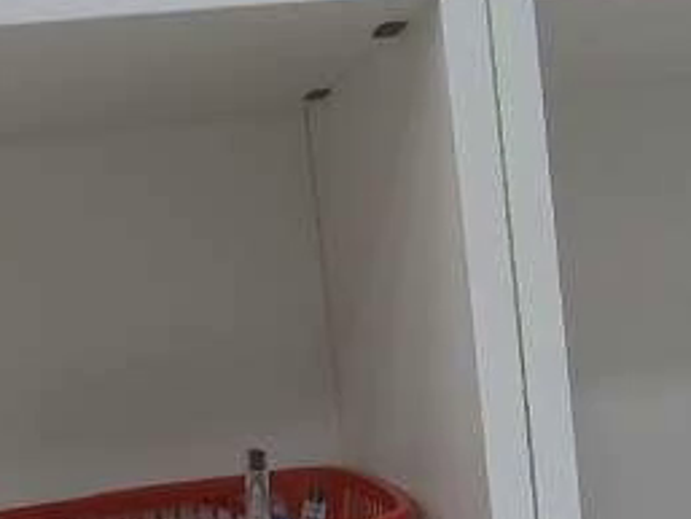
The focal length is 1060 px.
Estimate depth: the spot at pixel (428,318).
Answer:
roughly 461 mm
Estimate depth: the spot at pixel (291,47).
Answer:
roughly 472 mm
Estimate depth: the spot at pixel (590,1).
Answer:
roughly 459 mm
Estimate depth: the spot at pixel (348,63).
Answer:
roughly 523 mm
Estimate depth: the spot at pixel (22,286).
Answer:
roughly 594 mm
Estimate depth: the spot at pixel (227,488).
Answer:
roughly 606 mm
